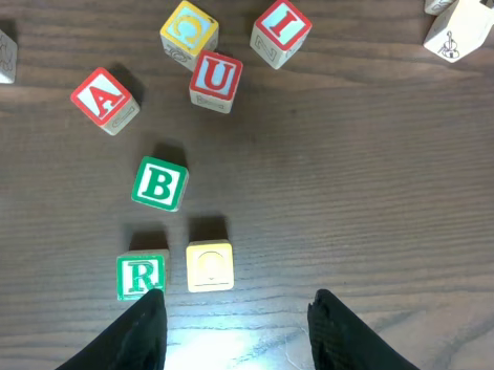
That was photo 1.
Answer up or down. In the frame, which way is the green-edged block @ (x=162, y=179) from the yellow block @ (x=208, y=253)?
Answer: up
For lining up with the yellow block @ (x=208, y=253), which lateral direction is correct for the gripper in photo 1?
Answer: left
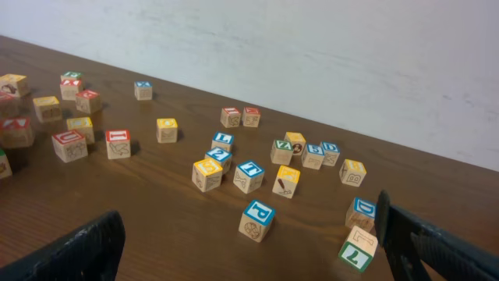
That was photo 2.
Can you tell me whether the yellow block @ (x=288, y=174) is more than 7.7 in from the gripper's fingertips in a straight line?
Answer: yes
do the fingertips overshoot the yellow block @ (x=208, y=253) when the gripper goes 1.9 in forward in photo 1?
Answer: no
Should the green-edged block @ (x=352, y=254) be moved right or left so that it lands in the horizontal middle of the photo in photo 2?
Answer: left
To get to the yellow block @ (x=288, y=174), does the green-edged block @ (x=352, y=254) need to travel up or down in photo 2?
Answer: up
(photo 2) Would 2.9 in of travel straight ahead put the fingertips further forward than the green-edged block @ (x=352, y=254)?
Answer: no
